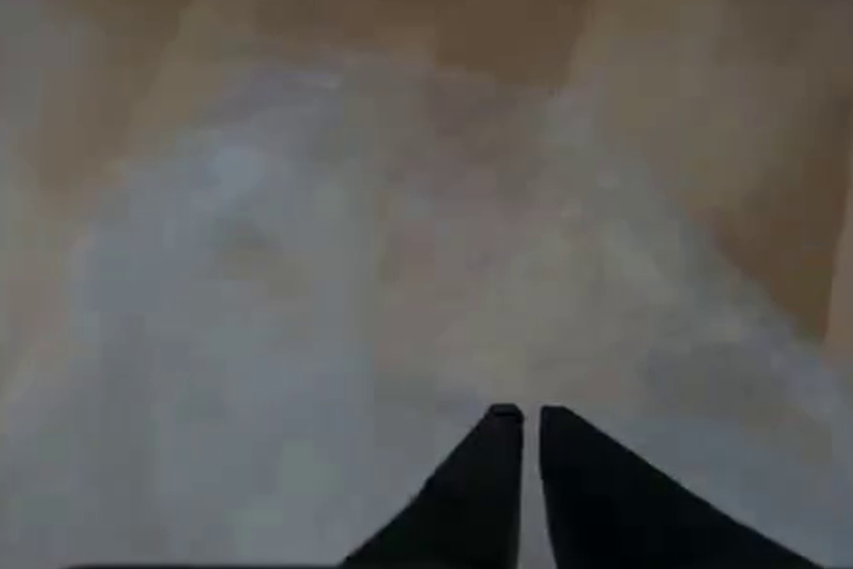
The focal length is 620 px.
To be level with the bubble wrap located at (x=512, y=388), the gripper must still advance 0.050 m.
